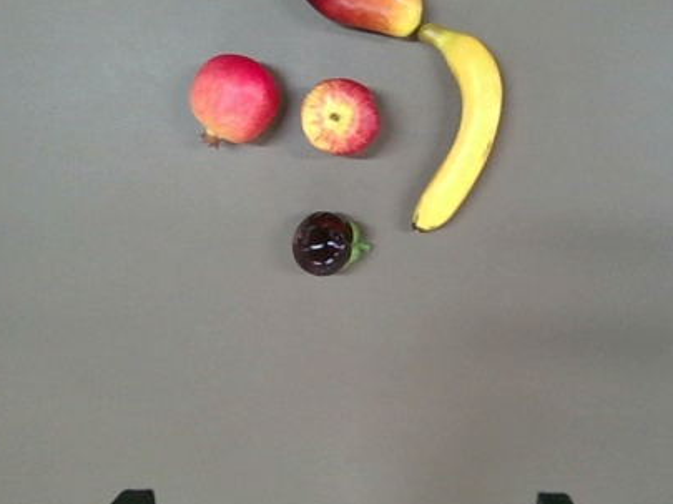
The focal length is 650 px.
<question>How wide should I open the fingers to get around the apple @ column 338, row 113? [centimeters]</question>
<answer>about 6.9 cm</answer>
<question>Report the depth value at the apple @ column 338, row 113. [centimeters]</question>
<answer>about 57.0 cm</answer>
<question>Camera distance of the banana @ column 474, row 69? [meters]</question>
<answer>about 0.579 m</answer>
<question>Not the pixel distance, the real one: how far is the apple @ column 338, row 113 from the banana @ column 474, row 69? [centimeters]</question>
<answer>about 13.0 cm</answer>
